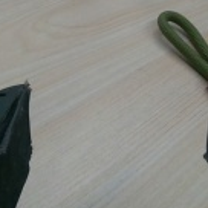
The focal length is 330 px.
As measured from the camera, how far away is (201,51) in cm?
22.9

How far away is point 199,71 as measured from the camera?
220mm

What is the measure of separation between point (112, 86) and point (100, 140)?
4.0cm

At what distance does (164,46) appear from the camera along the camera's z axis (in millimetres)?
235

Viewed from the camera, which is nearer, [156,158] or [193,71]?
[156,158]

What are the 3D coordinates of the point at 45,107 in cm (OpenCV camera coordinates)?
(-3.2, 0.2, 18.2)

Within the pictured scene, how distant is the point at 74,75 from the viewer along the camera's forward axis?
0.660ft

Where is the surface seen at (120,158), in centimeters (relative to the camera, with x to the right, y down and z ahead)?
(0.8, 2.7, 17.0)

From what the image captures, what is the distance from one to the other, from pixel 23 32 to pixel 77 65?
0.045 meters

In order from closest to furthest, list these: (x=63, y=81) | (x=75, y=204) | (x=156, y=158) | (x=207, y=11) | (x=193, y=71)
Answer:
(x=75, y=204) < (x=156, y=158) < (x=63, y=81) < (x=193, y=71) < (x=207, y=11)

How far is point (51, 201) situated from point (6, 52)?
10.0cm

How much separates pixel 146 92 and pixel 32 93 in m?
0.068

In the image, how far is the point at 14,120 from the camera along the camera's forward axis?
82 mm

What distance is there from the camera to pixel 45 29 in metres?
0.224

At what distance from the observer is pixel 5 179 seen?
75mm

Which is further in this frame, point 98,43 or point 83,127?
point 98,43

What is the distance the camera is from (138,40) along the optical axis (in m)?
0.234

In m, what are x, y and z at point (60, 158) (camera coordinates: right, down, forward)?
(-0.021, 0.026, 0.164)

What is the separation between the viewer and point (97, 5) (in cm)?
25.4

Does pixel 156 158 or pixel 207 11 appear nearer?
pixel 156 158

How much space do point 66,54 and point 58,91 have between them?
0.032m

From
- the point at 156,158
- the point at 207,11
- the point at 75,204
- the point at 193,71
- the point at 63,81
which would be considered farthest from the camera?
the point at 207,11
